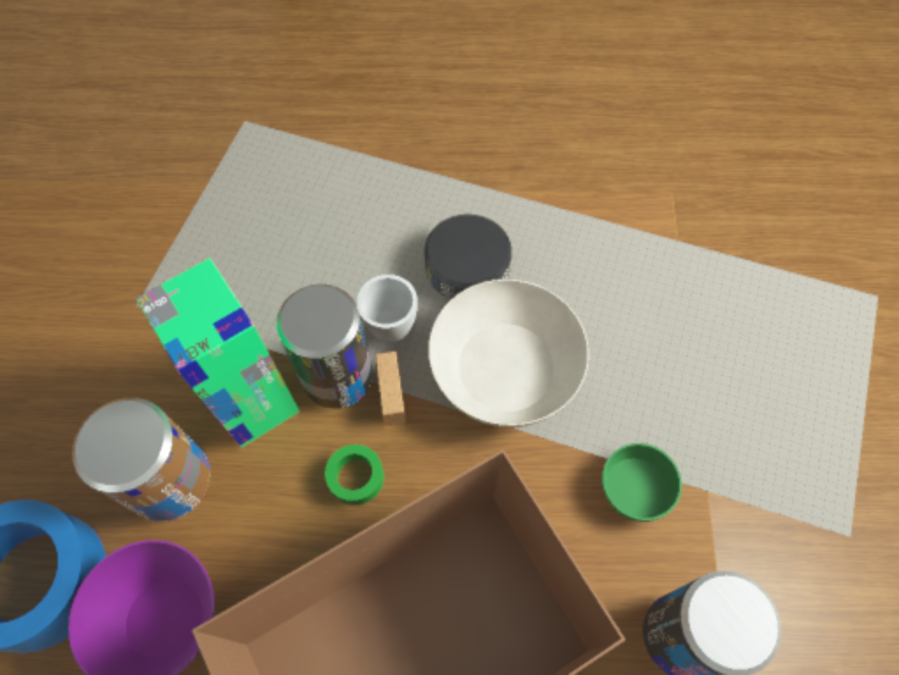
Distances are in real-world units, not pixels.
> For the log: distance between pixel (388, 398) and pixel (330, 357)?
0.092 metres
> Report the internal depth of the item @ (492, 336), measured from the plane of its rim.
0.039 metres
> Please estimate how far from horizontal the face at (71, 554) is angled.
1 deg
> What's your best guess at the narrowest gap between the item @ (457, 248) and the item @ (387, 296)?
0.032 metres
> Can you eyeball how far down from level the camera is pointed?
64 deg
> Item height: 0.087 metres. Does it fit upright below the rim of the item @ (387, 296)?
Nope
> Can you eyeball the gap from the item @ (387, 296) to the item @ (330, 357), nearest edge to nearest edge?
0.011 metres
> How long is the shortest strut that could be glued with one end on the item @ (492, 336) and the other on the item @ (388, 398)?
0.031 metres
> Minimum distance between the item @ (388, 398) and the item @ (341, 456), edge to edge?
0.029 metres
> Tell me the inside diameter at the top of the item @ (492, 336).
0.139 metres
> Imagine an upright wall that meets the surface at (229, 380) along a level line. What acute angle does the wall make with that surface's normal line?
90 deg
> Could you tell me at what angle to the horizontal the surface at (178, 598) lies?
0 deg
